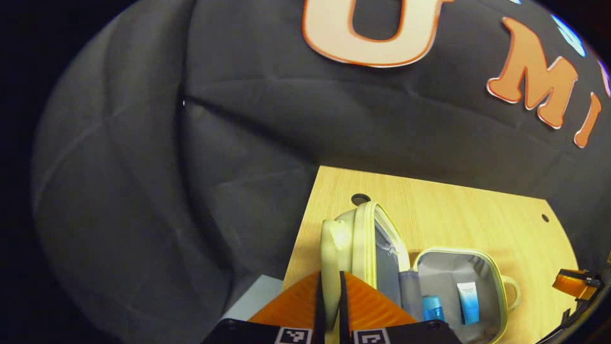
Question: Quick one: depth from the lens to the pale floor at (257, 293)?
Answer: 87.2 centimetres

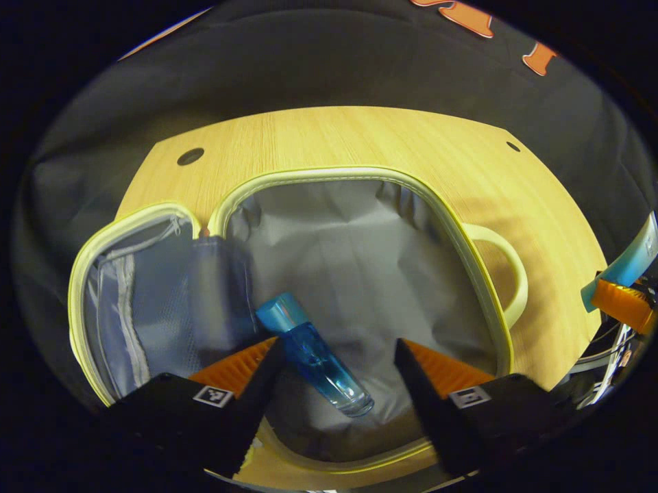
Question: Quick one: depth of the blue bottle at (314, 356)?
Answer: 14.9 centimetres

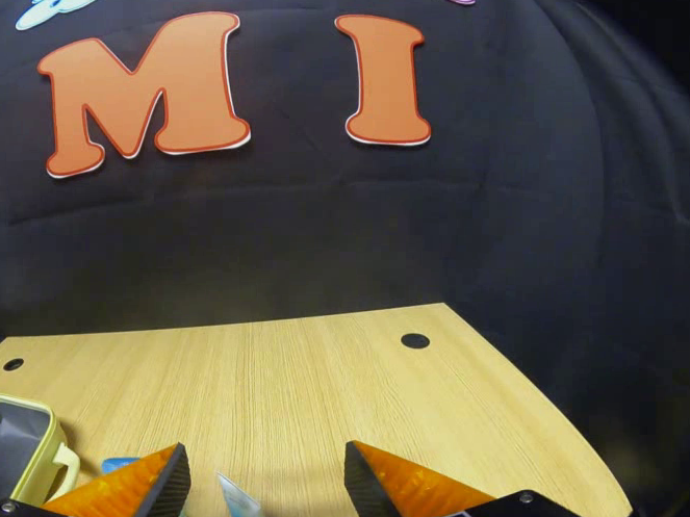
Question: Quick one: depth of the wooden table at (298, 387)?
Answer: 43.8 centimetres

